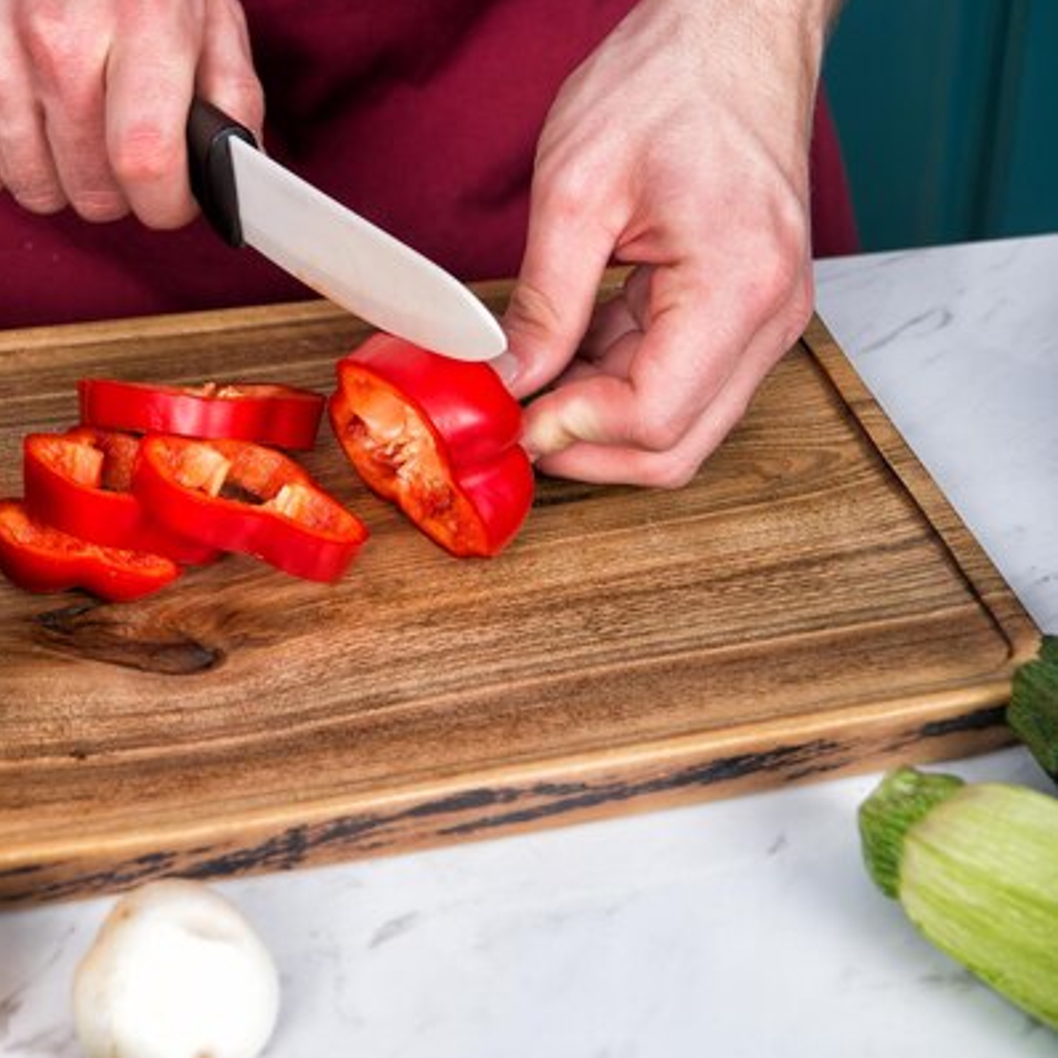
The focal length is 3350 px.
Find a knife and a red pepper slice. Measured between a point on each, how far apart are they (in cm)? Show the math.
Knife: at (330, 243), depth ≈ 93.0 cm
Red pepper slice: at (206, 410), depth ≈ 96.9 cm
Offset across the image ≈ 5.7 cm
Depth offset = 96.9 - 93.0 = 3.9 cm
Distance = √(offset across the image² + depth offset²) = √(5.7² + 3.9²) = 6.9 cm
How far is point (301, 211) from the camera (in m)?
0.93
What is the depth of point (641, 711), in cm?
90.6
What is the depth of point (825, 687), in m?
0.92
